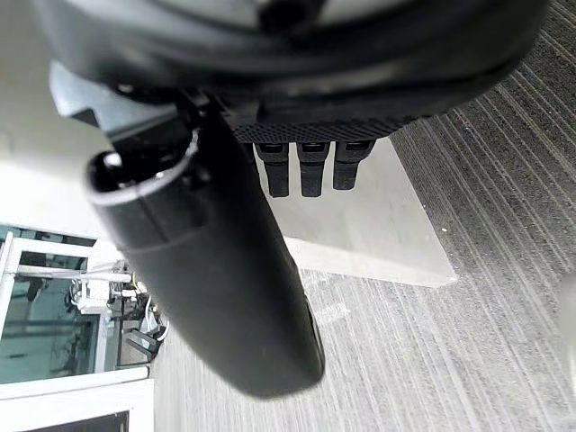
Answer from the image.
Pixel (307, 312) is how far from the camera? In cm, please.
Answer: 8.1
Between pixel (360, 157) and pixel (307, 312), what's the distance? In cm, please.
Answer: 7.5
Which is the more faraway one, pixel (360, 157) or pixel (424, 234)?
Answer: pixel (424, 234)
In this picture, how far from the camera is pixel (254, 330)? In cm, please.
Answer: 6.4
I'd like the distance from the camera to pixel (540, 186). In cm, please.
Answer: 51.0
How far is pixel (350, 375) from me, looking through this camera? In cm, please.
Answer: 70.8
how far away is pixel (344, 333) from the camera in this shot
In cm, please.
Answer: 74.3
